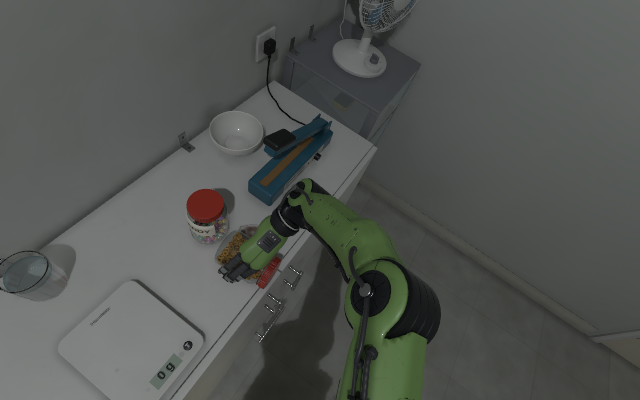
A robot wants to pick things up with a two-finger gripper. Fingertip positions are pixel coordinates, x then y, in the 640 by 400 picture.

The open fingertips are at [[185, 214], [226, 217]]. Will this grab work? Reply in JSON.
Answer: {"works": true}

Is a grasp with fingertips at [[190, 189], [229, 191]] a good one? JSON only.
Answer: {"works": false, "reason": "slips"}

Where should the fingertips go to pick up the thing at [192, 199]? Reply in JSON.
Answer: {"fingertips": [[185, 214], [227, 207]]}

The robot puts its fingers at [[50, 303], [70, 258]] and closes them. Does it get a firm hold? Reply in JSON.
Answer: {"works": false, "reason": "slips"}

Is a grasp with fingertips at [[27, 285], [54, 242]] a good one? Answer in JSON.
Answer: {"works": false, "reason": "slips"}

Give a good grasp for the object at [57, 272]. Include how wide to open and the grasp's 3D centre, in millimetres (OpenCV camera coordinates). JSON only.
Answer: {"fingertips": [[21, 302], [60, 260]], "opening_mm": 88, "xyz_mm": [-535, 156, 597]}

